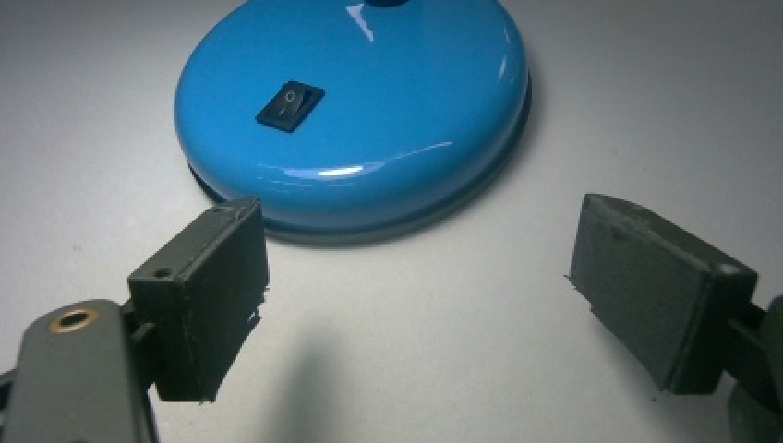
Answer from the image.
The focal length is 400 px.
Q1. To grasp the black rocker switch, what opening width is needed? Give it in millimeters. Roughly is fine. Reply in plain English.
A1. Close to 19 millimeters.

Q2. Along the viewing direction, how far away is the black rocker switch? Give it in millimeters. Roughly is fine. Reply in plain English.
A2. I'd estimate 136 millimeters.

